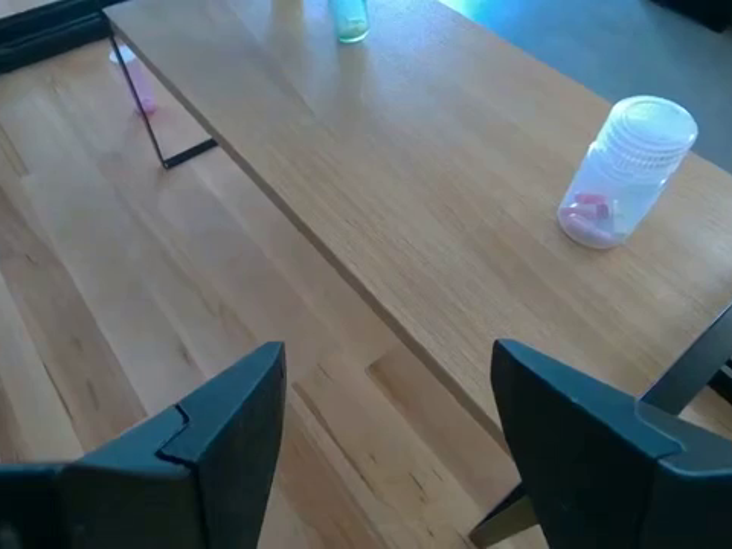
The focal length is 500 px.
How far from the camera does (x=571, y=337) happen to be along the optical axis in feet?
0.68

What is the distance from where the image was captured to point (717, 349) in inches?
7.69

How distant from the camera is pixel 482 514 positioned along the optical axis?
300 millimetres

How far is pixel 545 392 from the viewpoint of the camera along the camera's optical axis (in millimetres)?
83

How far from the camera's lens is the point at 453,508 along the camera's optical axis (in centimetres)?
30.2

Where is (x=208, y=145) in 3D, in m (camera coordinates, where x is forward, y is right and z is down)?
(0.473, -0.153, -0.125)

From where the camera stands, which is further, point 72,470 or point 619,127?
point 619,127

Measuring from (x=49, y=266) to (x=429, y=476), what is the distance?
33.3 centimetres

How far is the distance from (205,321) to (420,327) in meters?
0.21

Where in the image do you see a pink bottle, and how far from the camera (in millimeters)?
[627,173], 204 millimeters

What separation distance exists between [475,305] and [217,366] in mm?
208

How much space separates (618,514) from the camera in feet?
0.22

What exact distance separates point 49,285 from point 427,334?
0.33 meters

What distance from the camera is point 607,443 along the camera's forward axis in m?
0.07

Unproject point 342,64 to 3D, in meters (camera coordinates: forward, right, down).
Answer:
(0.308, -0.015, -0.131)

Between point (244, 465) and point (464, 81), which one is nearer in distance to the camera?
point (244, 465)

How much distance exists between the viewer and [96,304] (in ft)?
1.22

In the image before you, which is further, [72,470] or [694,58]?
[694,58]
